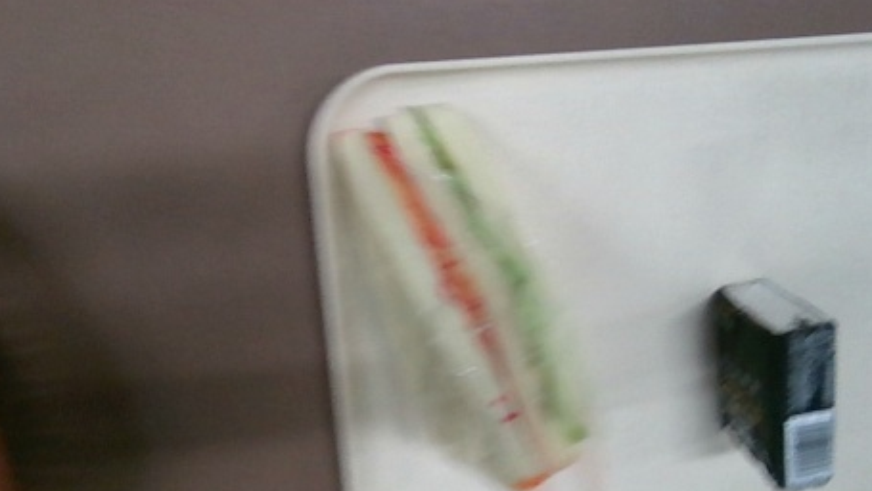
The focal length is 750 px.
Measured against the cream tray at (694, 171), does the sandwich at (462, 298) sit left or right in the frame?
left
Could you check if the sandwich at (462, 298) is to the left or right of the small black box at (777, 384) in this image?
left
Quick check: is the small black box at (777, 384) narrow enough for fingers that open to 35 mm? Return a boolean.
false
